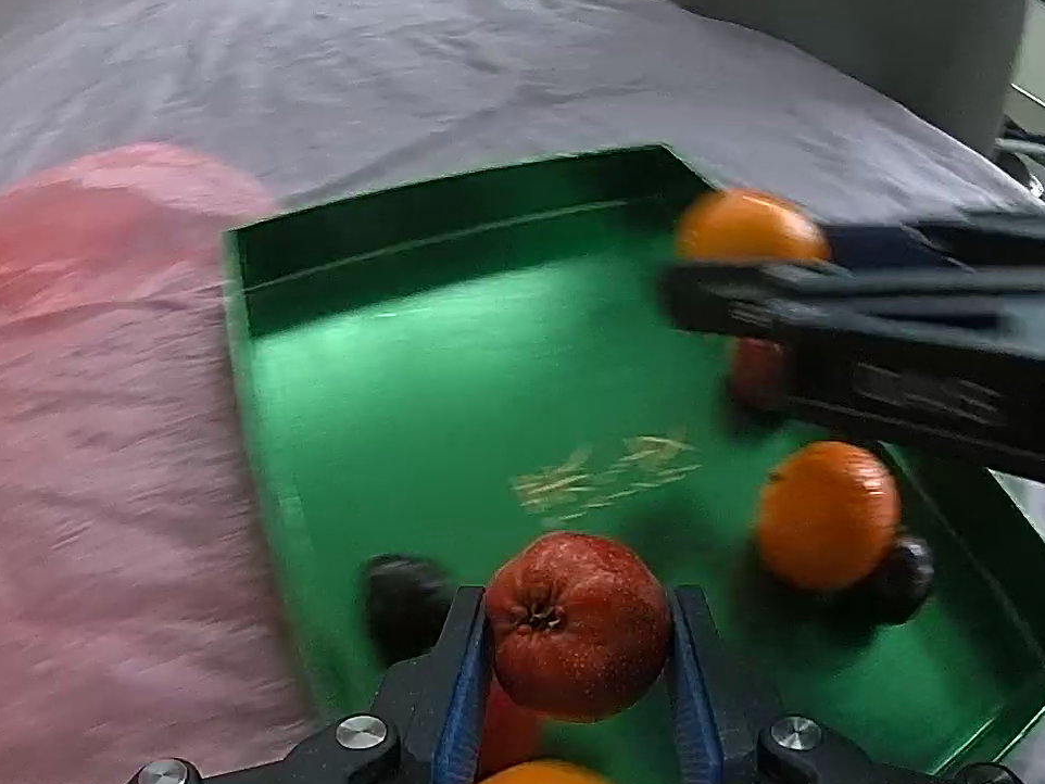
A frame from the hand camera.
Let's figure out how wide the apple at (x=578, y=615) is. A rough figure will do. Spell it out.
three centimetres
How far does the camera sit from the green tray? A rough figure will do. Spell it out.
twenty-five centimetres
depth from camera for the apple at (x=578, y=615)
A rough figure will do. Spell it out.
ten centimetres
